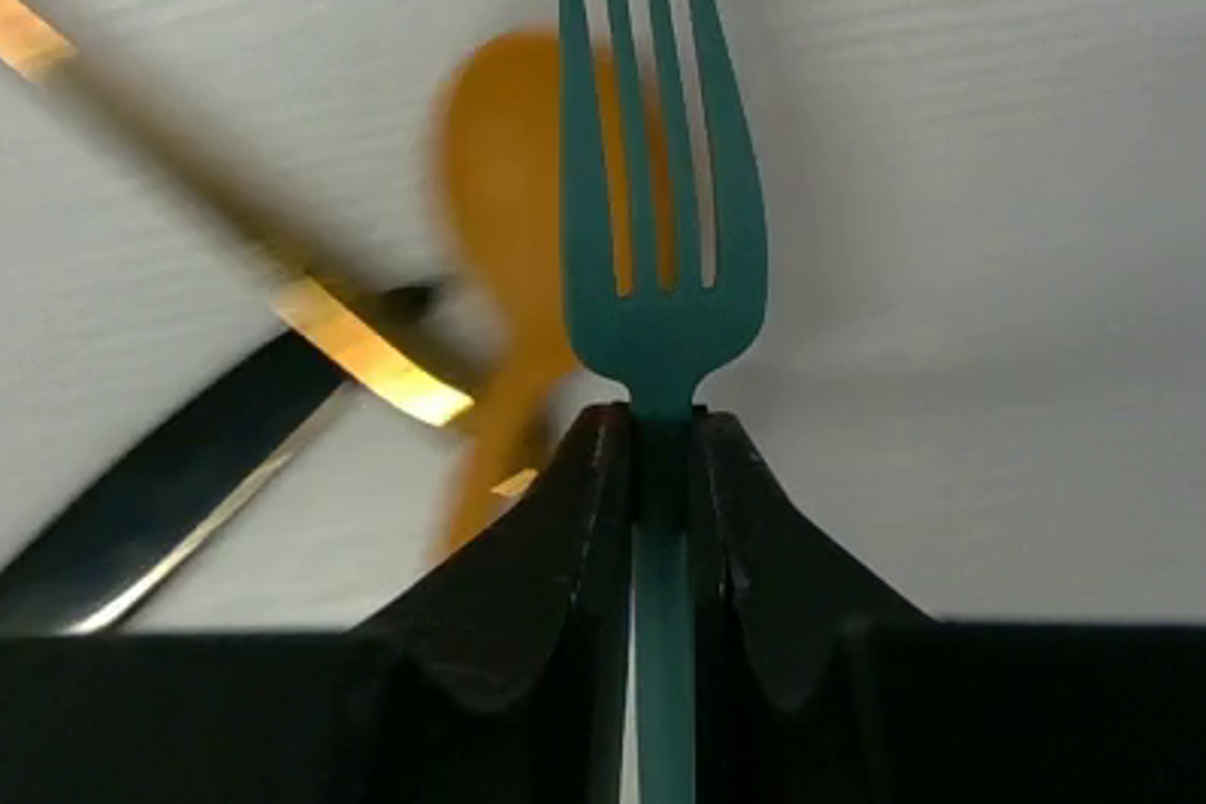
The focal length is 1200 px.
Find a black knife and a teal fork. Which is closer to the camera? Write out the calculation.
Black knife: pixel (188, 479), depth ≈ 17.1 cm
Teal fork: pixel (657, 337), depth ≈ 13.4 cm
Comparison: 13.4 < 17.1
Answer: teal fork
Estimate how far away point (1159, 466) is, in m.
0.168
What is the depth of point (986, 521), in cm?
17.1
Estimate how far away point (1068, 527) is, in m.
0.171
